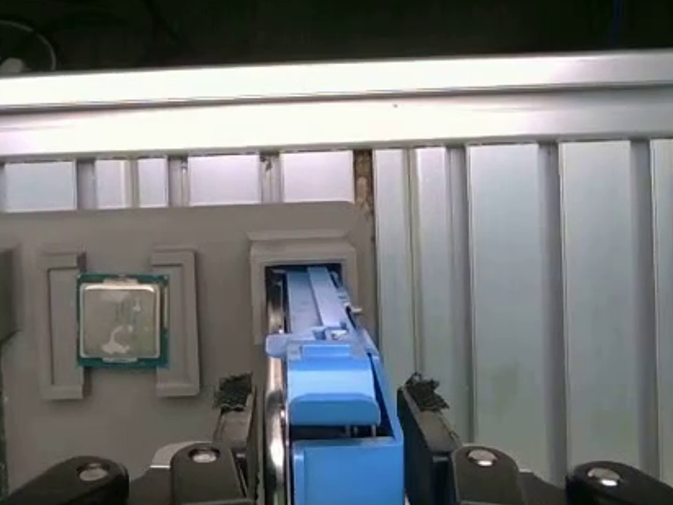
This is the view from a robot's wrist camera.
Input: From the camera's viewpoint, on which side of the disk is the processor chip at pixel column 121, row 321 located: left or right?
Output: left
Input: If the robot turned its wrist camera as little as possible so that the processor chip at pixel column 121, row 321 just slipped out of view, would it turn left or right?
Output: right
